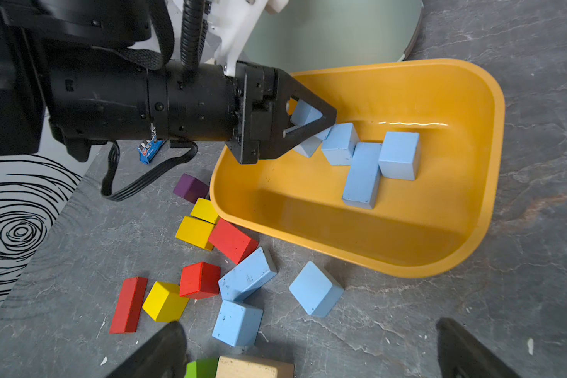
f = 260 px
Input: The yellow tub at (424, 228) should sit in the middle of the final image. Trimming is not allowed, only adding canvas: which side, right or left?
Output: right
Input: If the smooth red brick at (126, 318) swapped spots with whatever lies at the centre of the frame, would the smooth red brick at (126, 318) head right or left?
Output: right
